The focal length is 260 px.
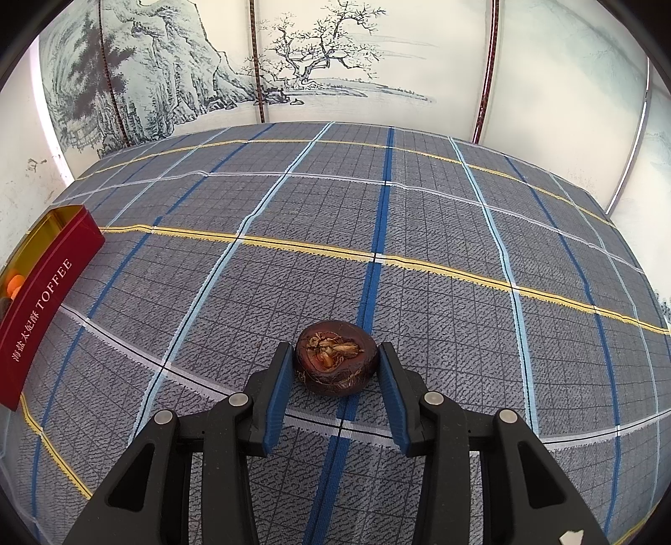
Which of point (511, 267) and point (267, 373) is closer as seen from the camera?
point (267, 373)

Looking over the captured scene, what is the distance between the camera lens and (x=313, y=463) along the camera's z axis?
0.093m

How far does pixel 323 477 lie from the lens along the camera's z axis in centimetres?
8.8

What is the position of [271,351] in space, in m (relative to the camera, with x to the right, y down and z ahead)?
(-0.033, 0.035, 0.128)

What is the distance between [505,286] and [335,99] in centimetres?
50.4

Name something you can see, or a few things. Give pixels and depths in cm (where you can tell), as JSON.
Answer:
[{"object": "blue-grey checked cloth", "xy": [420, 210], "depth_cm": 20.7}, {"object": "dark water chestnut", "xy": [336, 363]}, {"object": "painted screen", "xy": [294, 63]}, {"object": "tin", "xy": [46, 294]}]

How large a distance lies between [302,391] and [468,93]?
57.2cm

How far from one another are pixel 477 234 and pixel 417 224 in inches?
2.12

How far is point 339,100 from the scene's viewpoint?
0.445 m

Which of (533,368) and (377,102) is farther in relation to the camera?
(377,102)

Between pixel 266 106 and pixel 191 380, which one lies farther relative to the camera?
pixel 266 106

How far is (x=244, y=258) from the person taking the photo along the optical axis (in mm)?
172

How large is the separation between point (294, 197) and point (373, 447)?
0.202 m

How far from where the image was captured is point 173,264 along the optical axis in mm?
171

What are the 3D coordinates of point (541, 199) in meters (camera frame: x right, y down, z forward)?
(0.273, -0.112, 0.244)

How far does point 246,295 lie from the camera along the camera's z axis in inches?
5.95

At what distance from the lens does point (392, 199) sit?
0.711 ft

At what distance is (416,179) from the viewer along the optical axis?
0.245 m
